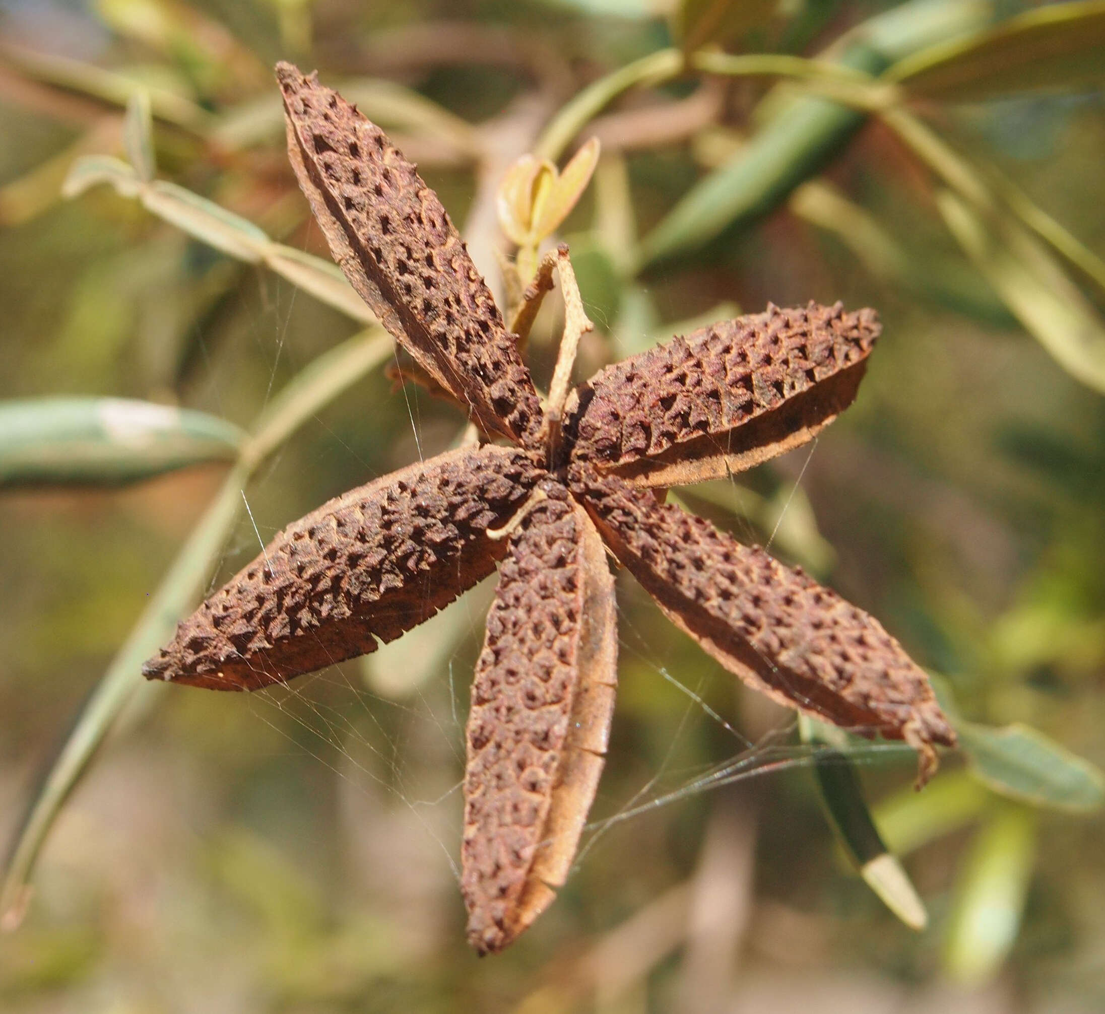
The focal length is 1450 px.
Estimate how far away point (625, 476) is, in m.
0.094
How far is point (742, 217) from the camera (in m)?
0.135
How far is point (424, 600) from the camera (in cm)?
9.2
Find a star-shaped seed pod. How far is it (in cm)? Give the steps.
Position in the image: (548, 522)
Opposite edges: (283, 64), (919, 780)
Apparent size = √((919 - 283)² + (780 - 64)²) = 958 px
Physical size ≈ 6.0 cm
Distance from the camera = focal length · physical size / apparent size = 1450 · 6.0 / 958 = 9.1 cm
